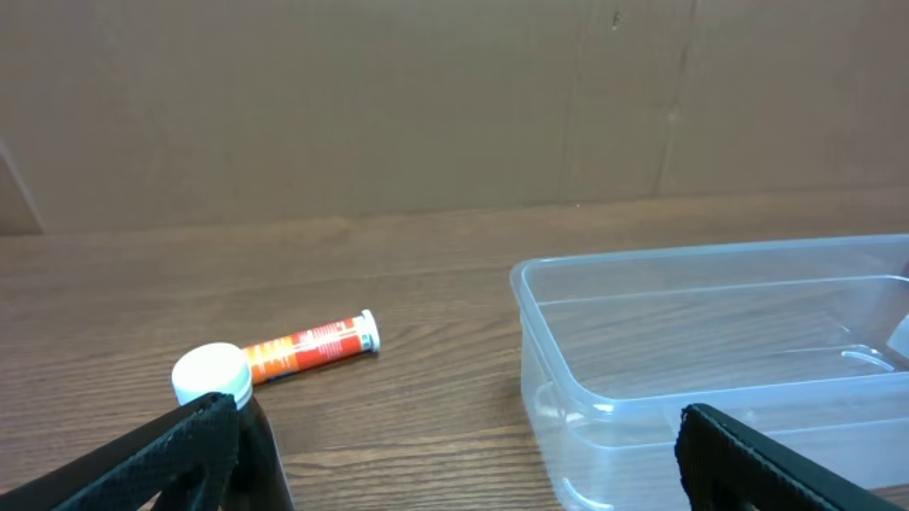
> Suppose you trimmed away the right half of the picture. Would most of the container @ (749, 327) remain?
No.
> Which edge of the photo, left or right, is the bottle @ (213, 368) farther from?
Right.
